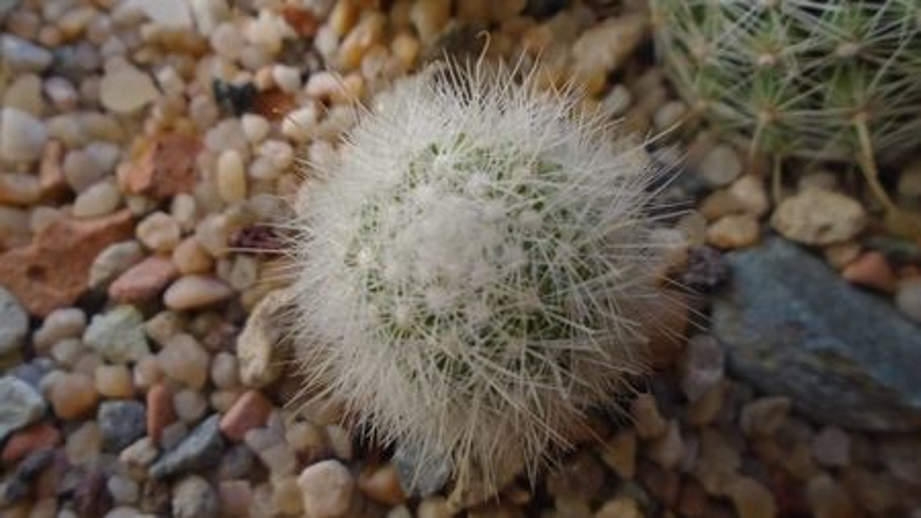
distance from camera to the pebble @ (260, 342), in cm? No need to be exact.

16cm

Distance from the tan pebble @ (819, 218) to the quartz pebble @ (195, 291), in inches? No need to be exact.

3in

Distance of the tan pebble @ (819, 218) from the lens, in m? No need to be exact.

0.16m

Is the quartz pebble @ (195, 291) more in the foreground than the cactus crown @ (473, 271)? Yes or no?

No

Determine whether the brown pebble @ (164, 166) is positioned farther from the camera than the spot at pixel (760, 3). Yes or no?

Yes

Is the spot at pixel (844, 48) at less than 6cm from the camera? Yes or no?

No

